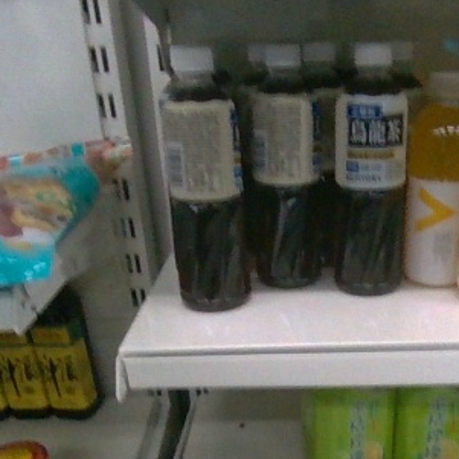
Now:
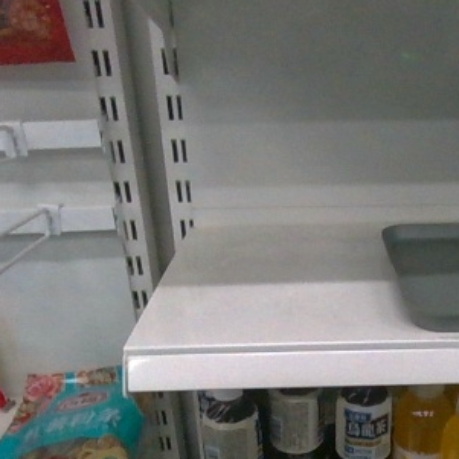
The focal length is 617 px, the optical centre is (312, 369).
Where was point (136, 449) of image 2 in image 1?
[88, 213]
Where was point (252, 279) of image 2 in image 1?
out of view
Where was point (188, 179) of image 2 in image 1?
out of view
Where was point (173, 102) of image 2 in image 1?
out of view
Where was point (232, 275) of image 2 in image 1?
out of view
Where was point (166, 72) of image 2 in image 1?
out of view
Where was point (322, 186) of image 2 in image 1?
out of view
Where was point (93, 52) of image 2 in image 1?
out of view
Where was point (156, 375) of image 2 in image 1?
out of view
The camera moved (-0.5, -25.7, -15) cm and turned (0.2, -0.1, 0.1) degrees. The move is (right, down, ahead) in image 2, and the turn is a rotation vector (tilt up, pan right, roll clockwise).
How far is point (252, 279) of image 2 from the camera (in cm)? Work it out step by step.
Same point in image 1: out of view, so can't triangulate
Depth by eye ≈ 62.5 cm
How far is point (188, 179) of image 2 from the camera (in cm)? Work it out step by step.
Same point in image 1: out of view, so can't triangulate
Depth by eye ≈ 77.0 cm
